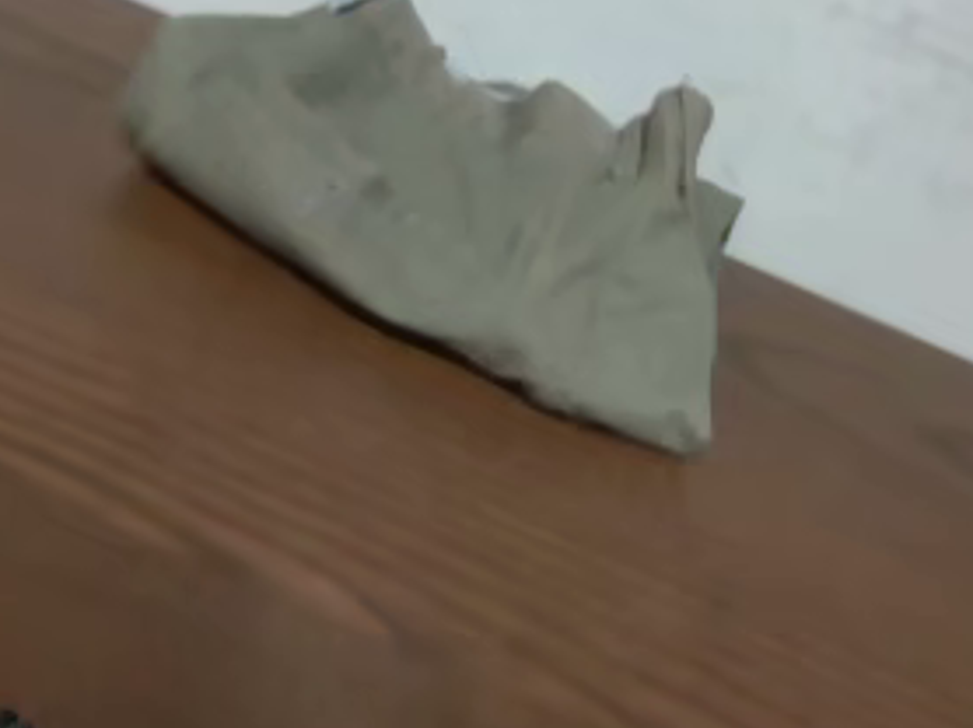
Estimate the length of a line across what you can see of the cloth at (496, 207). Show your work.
Actual size ~ 25.1 cm
Endpoints: (131, 84), (715, 281)
Apparent size = sqrt((715 - 131)**2 + (281 - 84)**2) = 616 px
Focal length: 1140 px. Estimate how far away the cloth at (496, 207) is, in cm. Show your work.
Distance from the camera = focal length * actual size / apparent size = 1140 * 25.1 / 616 = 46.5 cm
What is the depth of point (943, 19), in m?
0.557
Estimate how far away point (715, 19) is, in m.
0.573
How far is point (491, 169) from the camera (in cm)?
48.1
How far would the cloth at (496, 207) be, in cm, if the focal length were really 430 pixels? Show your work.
Distance from the camera = focal length * actual size / apparent size = 430 * 25.1 / 616 = 17.5 cm
